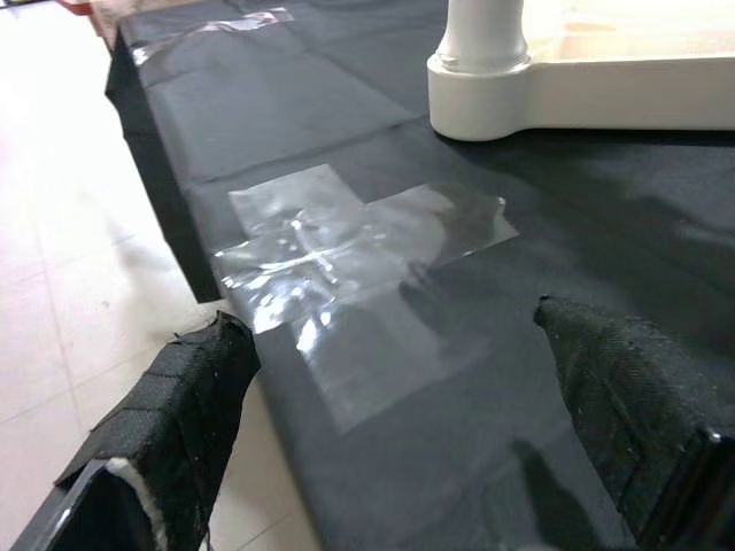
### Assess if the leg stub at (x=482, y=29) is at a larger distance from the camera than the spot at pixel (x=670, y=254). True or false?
true

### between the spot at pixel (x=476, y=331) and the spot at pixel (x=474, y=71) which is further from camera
spot at pixel (x=474, y=71)

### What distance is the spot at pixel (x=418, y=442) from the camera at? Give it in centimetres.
14.4

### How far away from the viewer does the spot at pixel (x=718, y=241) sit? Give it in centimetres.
19.7

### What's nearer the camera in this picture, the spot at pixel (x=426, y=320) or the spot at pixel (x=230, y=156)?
spot at pixel (x=426, y=320)

